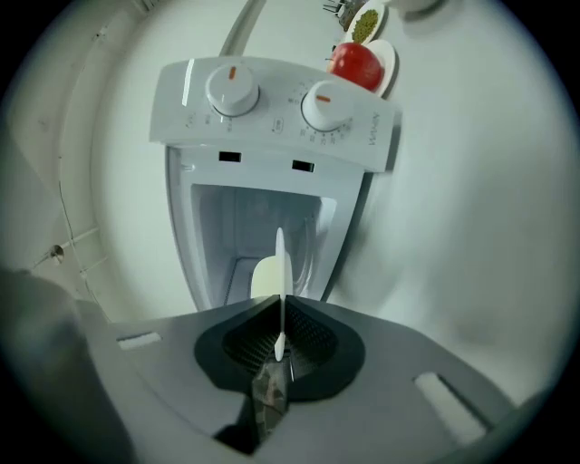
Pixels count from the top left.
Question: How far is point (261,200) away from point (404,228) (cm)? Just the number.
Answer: 37.0

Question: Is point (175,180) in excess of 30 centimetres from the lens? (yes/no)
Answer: No

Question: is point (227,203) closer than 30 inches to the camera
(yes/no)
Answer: Yes

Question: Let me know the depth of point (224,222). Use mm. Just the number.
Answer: 376

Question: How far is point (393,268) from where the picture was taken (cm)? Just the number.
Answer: 12.3

